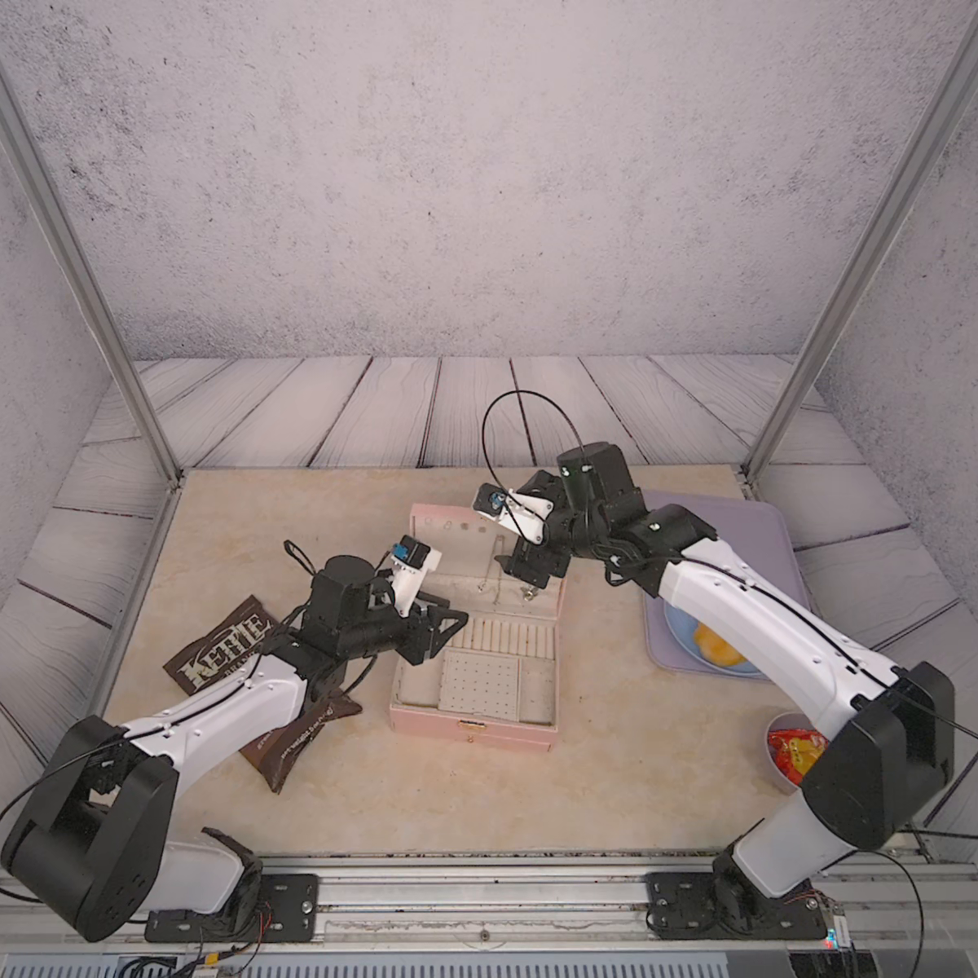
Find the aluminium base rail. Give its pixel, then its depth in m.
(367, 908), 0.757 m
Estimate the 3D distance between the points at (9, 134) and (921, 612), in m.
1.378
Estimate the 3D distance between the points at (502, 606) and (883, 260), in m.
0.764
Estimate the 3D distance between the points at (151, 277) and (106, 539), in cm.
43.2
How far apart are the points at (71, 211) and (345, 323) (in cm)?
42.0
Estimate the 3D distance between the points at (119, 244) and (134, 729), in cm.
76.7
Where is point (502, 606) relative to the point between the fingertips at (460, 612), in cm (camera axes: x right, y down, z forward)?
7.0, 1.0, 11.5
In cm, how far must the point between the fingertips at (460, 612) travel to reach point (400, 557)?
14.1
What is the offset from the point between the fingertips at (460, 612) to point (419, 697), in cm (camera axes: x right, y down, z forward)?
-5.5, 12.9, 5.6
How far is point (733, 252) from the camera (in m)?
0.935
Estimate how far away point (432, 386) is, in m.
1.121
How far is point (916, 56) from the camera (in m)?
0.755
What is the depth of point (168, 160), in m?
0.843
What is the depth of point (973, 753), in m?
0.772
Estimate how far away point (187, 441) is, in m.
1.217
